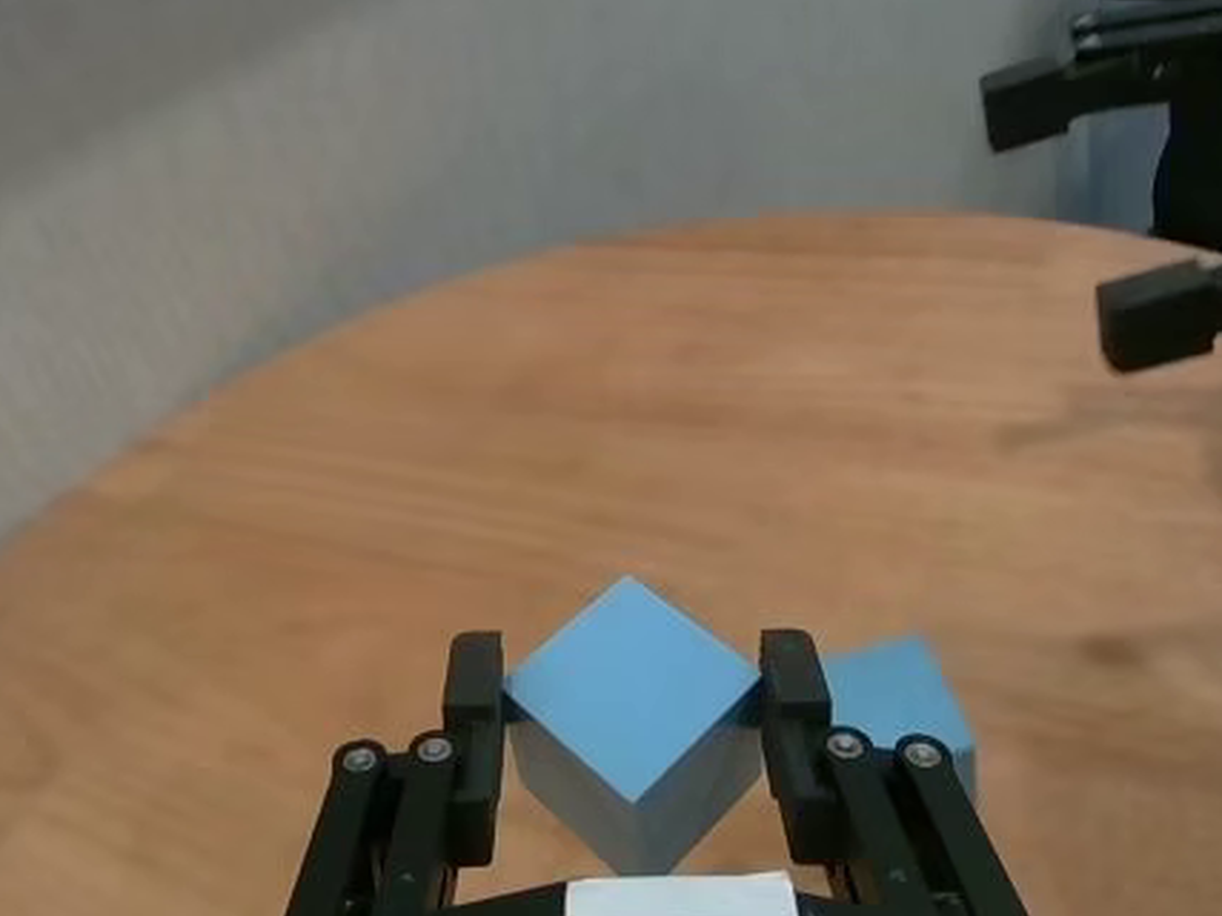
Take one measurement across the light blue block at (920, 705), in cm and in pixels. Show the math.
Actual span: about 3.1 cm
Opposite edges: (835, 656), (972, 735)
Span in the image = sqrt((972 - 835)^2 + (735 - 656)^2) = 158 px
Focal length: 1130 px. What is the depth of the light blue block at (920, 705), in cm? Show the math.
Distance = focal length * actual span / span in the image = 1130 * 3.1 / 158 = 22.2 cm
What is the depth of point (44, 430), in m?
0.454
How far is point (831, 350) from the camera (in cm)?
42.0
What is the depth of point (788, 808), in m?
0.146
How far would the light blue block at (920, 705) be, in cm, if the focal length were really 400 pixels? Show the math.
Distance = focal length * actual span / span in the image = 400 * 3.1 / 158 = 7.8 cm
